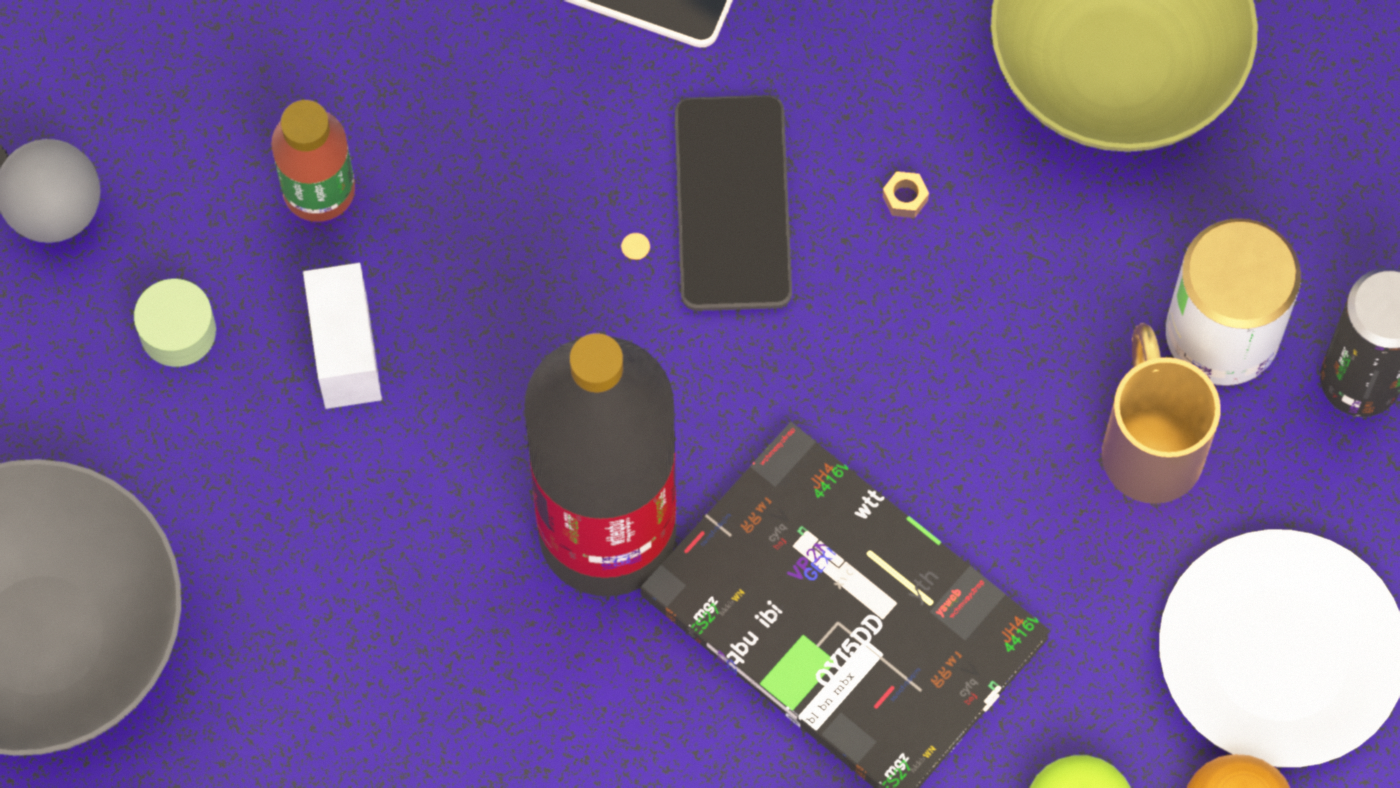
Estimate the camera's range to the plate at [1282, 648]. Use cm. A rough figure will do. Leave out the unit. -> 268
distance from camera to the mug at [1159, 425], in cm? A rough figure will do. Leave out the unit. -> 273
how far away is the bowl at [1125, 65] from the camera in this shot
Use cm. A rough figure will do. Leave out the unit. -> 282
